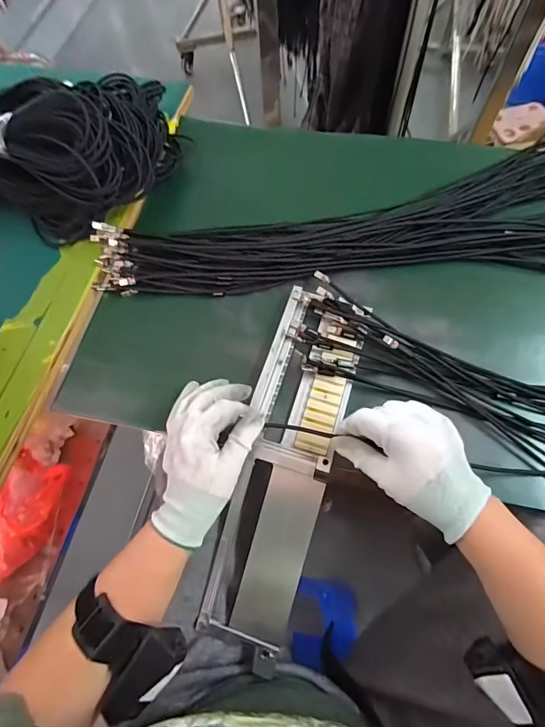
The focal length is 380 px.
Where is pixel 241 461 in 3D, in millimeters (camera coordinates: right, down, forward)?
(-29, 92, 351)

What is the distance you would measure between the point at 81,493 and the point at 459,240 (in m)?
0.771

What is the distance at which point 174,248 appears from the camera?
48.3 centimetres

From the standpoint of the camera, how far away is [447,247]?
1.582 ft

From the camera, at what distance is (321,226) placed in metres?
0.492

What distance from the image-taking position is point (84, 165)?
43.3 centimetres

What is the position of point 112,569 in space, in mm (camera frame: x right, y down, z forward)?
(-141, 181, 330)

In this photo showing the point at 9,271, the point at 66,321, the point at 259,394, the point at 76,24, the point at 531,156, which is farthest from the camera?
the point at 76,24

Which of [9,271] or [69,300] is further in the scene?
[9,271]

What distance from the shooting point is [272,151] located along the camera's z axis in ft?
2.176

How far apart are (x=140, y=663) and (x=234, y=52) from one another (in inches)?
82.22

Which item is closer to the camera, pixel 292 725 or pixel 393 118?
pixel 292 725

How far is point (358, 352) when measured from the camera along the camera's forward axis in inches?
17.28

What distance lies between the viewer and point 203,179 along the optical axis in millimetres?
671

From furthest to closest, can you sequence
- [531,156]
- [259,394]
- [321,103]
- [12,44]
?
[12,44] → [321,103] → [531,156] → [259,394]

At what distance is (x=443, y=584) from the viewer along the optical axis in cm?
39.6

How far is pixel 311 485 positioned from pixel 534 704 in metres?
0.230

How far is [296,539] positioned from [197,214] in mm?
584

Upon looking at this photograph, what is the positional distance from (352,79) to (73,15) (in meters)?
2.031

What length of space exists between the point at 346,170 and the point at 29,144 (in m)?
0.485

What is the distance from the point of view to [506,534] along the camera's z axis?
0.297 m

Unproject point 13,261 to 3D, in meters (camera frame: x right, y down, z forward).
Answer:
(-0.512, -0.201, 0.741)

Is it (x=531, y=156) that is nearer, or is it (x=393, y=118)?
(x=531, y=156)
